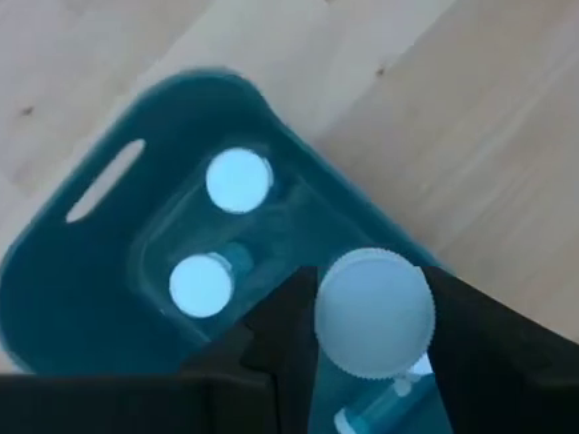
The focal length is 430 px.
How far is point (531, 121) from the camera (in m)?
0.238
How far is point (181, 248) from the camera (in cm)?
24.0
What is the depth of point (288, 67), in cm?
23.5
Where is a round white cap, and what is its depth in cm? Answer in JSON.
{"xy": [238, 176], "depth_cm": 17.8}
